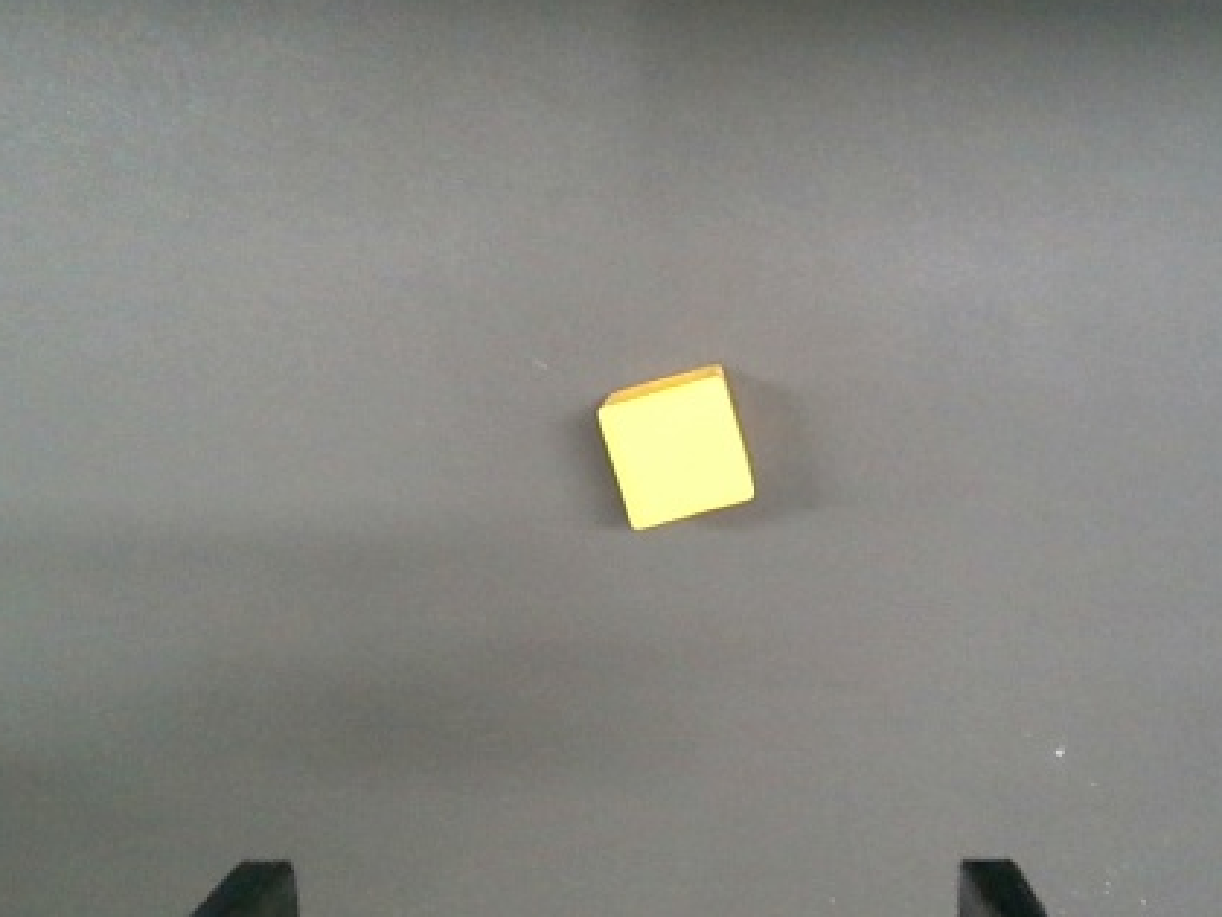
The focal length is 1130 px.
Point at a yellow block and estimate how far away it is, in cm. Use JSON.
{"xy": [676, 441], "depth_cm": 43.4}
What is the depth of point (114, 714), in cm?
51.4
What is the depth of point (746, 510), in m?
0.49
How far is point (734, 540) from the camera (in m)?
0.49
